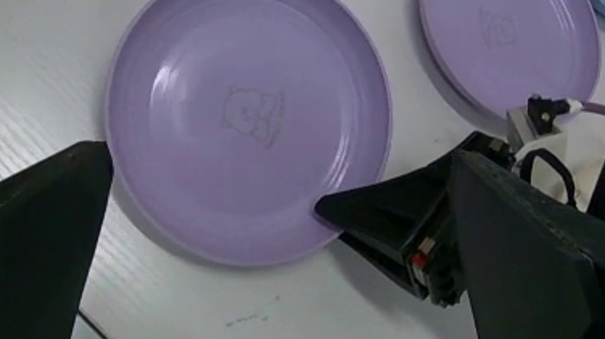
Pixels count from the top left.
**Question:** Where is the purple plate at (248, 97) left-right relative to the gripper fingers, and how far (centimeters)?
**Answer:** Centering the tool tip on the purple plate at (248, 97) calls for a sideways translation of 3.3 cm left.

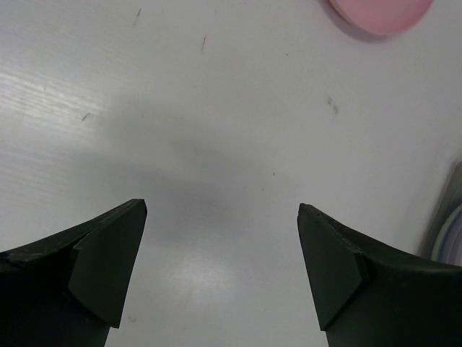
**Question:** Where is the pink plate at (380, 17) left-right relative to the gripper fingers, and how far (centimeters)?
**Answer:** Centering the tool tip on the pink plate at (380, 17) calls for a sideways translation of 19.4 cm right.

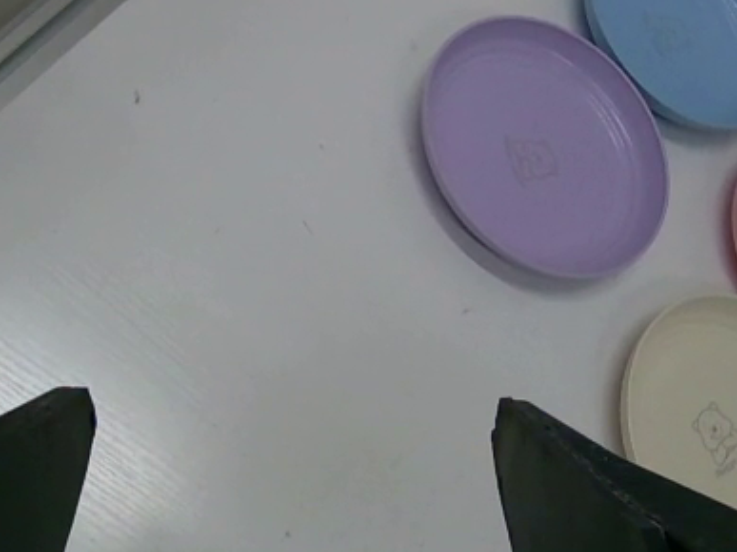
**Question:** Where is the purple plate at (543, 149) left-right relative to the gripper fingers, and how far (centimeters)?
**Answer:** Centering the tool tip on the purple plate at (543, 149) calls for a sideways translation of 16.4 cm right.

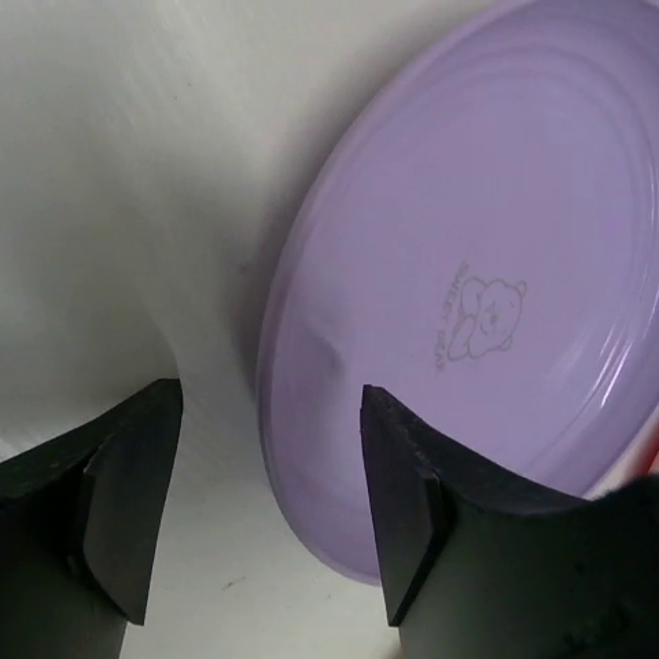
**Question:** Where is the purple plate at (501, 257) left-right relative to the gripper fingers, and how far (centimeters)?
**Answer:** Centering the tool tip on the purple plate at (501, 257) calls for a sideways translation of 8.1 cm right.

